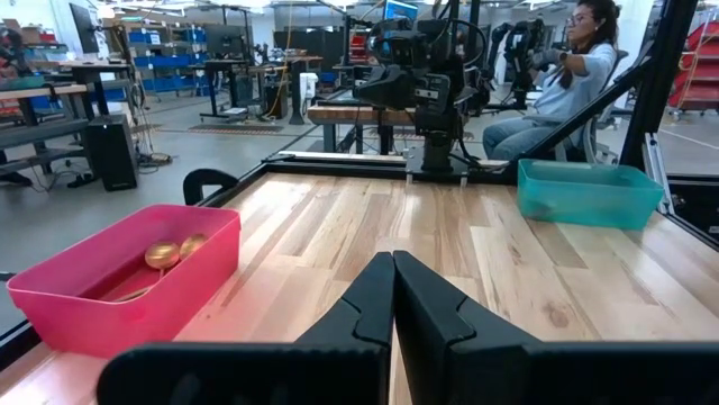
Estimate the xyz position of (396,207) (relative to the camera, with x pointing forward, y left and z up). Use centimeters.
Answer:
(61.5, -5.7, -0.3)

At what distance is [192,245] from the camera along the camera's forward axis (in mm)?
438

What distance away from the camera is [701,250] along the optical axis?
0.478 metres

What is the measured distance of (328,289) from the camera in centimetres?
40.1

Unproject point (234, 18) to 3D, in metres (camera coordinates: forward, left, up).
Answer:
(5.110, 1.808, 2.644)

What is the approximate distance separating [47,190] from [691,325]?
411.1 cm

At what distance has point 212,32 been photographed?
4800 millimetres

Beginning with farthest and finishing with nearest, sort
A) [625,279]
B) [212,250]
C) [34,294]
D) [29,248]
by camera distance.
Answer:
[29,248] > [625,279] > [212,250] > [34,294]

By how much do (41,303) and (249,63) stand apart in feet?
17.300

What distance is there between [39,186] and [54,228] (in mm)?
1134

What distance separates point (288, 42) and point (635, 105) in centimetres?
493.2

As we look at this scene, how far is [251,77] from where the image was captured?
526.6cm

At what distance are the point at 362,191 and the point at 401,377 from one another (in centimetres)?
42.6

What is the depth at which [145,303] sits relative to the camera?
0.288 m

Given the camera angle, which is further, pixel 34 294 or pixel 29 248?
pixel 29 248

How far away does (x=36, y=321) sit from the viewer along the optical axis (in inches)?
11.77

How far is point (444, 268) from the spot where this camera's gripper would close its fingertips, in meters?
0.350

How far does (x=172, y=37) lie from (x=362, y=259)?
5705 mm

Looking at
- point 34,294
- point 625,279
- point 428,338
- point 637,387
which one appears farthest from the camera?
point 625,279

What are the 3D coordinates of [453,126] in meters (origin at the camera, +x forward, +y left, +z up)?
(0.685, -0.172, 0.149)

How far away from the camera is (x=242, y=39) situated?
15.980 feet

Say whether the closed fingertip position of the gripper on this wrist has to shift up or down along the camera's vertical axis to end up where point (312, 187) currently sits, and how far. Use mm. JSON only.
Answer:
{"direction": "up", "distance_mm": 55}

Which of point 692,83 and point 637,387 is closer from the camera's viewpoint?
point 637,387

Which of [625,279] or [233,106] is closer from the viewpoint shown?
[625,279]

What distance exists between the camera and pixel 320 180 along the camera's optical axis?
746mm

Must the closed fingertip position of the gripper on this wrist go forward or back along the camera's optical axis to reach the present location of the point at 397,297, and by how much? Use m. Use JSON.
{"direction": "back", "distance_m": 0.024}

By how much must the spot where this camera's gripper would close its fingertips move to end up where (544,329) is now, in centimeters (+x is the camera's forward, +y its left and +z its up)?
(23.4, -16.3, -9.8)
